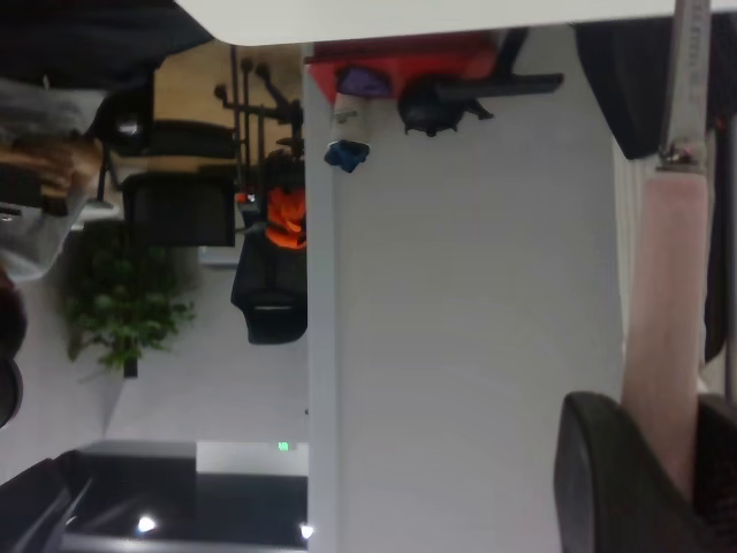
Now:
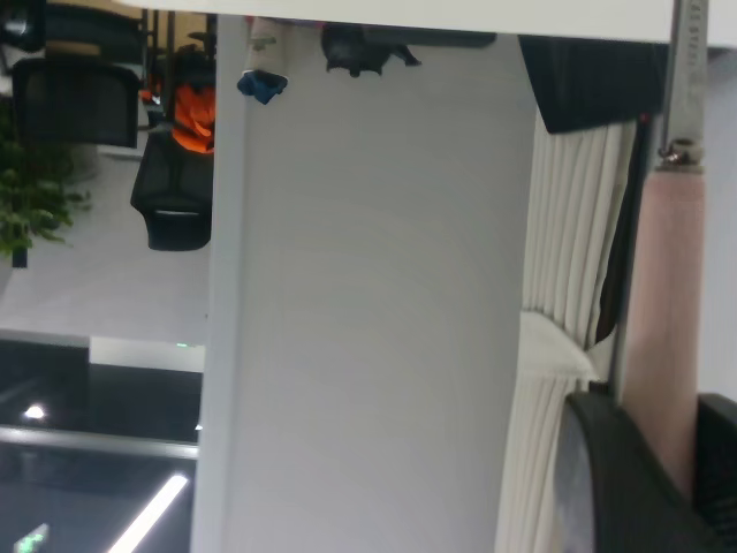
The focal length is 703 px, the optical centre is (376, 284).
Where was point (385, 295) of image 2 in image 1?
[479, 343]
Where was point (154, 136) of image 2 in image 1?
[250, 236]
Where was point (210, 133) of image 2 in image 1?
[300, 228]
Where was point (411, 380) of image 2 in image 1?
[515, 428]
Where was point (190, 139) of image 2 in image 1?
[282, 236]
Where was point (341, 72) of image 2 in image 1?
[418, 134]
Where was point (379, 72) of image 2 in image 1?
[454, 128]
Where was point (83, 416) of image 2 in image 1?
[193, 521]
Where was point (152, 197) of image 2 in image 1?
[251, 294]
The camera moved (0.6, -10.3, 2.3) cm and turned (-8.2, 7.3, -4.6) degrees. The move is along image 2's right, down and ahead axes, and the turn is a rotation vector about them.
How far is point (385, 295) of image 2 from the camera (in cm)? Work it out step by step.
In image 1: (479, 343)
Lens distortion: small
Corrected for the turn = (479, 343) rotated by (8.2, -7.3, 4.6) degrees = (388, 246)
Shift in y = 246 - 295 = -49 px
Pixels from centre = 246 - 284 = -38 px
Depth = (focal length × move down - pixels from centre × move ahead) / shift = (703 × (-10.3) - (-38) × 2.3) / (-49) = (-7240.9 - (-87.4)) / (-49) = -7153.5 / (-49) = 146.0 cm
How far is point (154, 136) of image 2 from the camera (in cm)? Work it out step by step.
In image 1: (250, 236)
Lens distortion: small
Corrected for the turn = (250, 236) rotated by (8.2, -7.3, 4.6) degrees = (160, 116)
Shift in y = 116 - 136 = -20 px
Pixels from centre = 116 - 284 = -168 px
Depth = (focal length × move down - pixels from centre × move ahead) / shift = (703 × (-10.3) - (-168) × 2.3) / (-20) = (-7240.9 - (-386.4)) / (-20) = -6854.5 / (-20) = 342.7 cm
